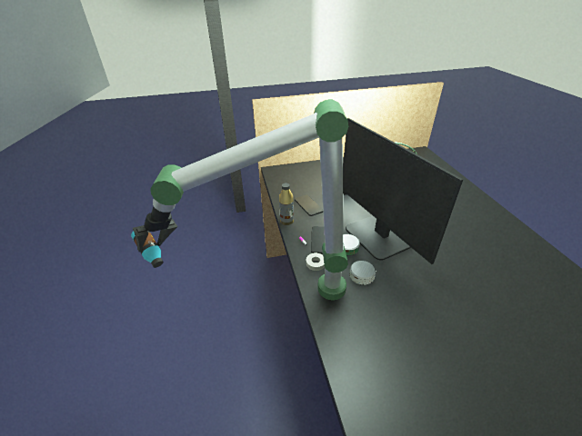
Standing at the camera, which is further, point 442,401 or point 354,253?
point 354,253

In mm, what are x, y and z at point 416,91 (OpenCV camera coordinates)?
(643, -648, 1667)

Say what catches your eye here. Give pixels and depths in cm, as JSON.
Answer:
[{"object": "bottle", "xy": [286, 205], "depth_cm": 127.6}, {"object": "can", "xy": [351, 244], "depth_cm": 118.5}]

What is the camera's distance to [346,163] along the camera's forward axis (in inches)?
51.05

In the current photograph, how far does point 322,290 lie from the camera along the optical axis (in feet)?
3.37

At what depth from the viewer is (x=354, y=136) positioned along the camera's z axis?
1200 millimetres

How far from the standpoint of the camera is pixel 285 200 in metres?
1.26

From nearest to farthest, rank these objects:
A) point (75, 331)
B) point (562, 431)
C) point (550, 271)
1. point (562, 431)
2. point (550, 271)
3. point (75, 331)

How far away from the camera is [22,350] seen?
165.3cm

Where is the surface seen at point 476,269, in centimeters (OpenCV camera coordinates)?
(63.8, 17.7, 112.6)

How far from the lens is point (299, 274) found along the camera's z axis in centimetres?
112.2

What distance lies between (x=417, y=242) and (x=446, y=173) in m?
0.27

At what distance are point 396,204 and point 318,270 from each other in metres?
0.35

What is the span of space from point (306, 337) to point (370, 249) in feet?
2.37

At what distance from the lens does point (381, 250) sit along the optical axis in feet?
3.92

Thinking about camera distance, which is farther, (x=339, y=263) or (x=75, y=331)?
(x=75, y=331)

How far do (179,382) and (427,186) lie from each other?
1.37m

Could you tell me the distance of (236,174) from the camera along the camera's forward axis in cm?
233.7
